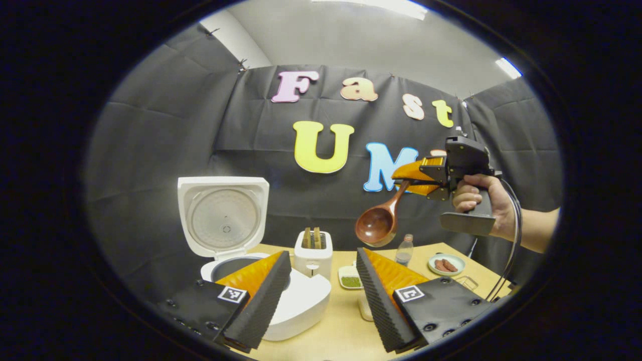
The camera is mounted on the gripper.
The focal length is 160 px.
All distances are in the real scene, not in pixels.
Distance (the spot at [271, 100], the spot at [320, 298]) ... 119.0 cm
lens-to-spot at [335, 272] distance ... 60.8 cm
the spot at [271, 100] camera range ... 92.5 cm
